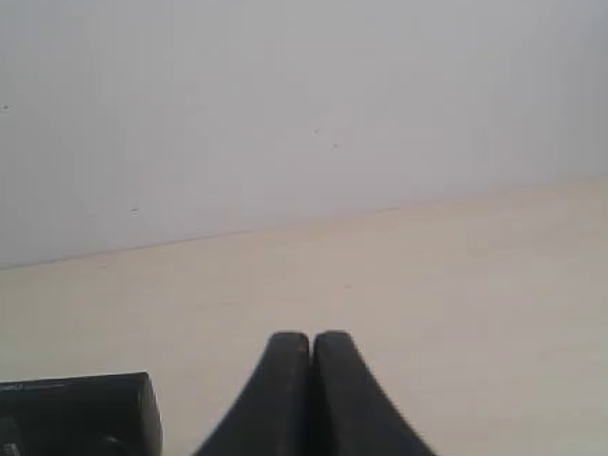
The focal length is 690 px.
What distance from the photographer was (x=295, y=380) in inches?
3.86

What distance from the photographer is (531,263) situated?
59.1cm

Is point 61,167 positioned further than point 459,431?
Yes

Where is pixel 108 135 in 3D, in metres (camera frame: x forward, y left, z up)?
(0.628, 0.177, 0.084)

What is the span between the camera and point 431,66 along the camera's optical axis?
25.25 inches

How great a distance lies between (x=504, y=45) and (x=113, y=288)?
42.3 centimetres

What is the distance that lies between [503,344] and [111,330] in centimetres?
30.4

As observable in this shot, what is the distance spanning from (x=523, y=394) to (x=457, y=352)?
0.057 m

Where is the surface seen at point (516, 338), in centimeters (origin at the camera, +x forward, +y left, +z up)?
(49.9, -15.1, -7.9)

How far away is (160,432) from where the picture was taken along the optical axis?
41.7 cm

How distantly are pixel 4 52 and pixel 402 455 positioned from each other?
1.934ft

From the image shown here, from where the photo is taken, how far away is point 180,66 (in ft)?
1.991

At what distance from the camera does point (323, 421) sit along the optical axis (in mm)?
93

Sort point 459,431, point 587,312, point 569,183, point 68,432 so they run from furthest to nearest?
point 569,183, point 587,312, point 459,431, point 68,432

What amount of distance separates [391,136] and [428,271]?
0.150m

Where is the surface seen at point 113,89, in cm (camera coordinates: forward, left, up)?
(60.8, 16.9, 12.3)

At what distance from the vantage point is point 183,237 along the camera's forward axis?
2.268 ft

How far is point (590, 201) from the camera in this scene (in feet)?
2.238

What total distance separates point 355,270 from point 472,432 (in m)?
0.212

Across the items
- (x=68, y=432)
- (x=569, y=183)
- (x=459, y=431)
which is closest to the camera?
(x=68, y=432)

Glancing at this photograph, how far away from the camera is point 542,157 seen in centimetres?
70.7

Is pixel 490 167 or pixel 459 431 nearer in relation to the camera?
pixel 459 431

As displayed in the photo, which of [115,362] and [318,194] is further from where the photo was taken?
[318,194]
